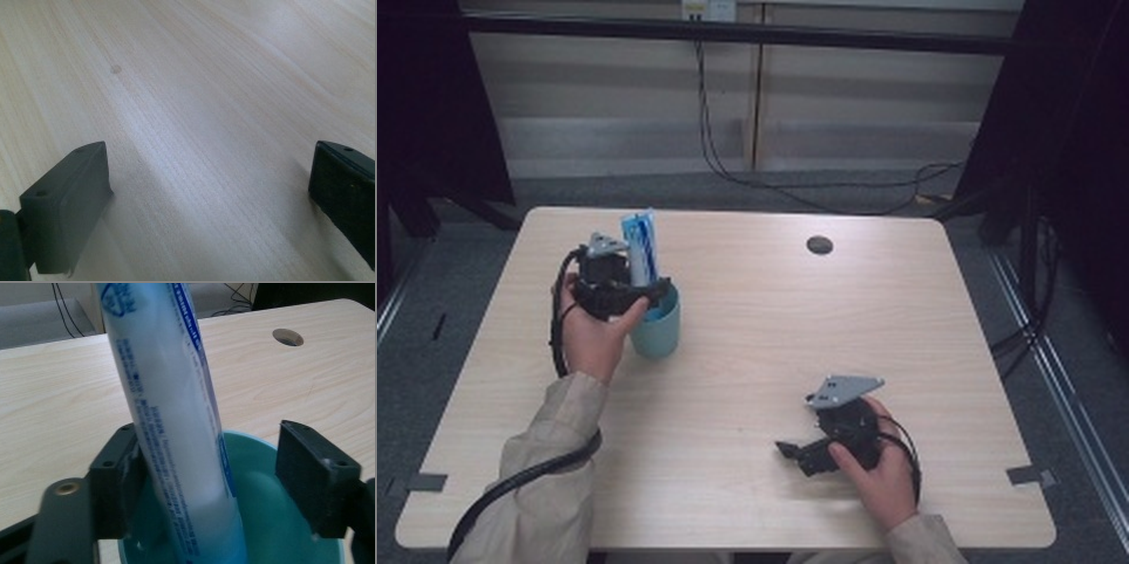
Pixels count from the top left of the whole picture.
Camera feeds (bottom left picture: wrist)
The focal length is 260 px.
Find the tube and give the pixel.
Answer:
(175,416)

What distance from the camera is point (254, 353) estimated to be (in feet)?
1.155

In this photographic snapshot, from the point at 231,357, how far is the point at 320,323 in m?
0.213

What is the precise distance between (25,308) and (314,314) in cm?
157.9

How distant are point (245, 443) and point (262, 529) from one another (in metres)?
0.057

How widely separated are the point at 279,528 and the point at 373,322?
1.656 feet

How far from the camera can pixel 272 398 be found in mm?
297

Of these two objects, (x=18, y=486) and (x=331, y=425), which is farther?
(x=331, y=425)

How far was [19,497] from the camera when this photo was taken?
19.2 cm

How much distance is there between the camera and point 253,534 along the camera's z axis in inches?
5.70

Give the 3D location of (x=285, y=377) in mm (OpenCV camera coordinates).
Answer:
(126, -60, 326)

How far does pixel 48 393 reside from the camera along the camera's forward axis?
0.859 ft

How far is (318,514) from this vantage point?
7.6 centimetres

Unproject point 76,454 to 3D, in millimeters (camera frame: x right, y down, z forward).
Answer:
(-96, 27, 221)

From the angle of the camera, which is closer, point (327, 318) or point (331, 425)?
point (331, 425)

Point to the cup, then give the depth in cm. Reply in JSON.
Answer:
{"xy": [268, 529], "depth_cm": 13.7}

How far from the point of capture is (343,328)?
0.434 m

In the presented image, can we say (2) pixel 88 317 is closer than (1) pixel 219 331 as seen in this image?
No

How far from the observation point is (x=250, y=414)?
0.276m
